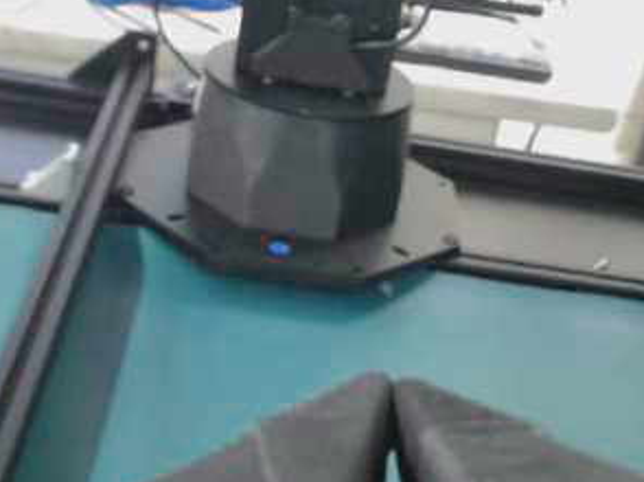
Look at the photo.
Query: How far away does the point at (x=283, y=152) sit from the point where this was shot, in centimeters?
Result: 77.5 cm
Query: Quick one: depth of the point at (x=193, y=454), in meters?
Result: 0.638 m
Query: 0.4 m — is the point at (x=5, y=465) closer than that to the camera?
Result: no
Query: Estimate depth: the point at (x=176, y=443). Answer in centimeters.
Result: 64.5 cm
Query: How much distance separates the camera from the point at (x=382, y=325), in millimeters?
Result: 770 mm
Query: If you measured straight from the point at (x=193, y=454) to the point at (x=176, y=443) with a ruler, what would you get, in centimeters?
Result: 1.1 cm
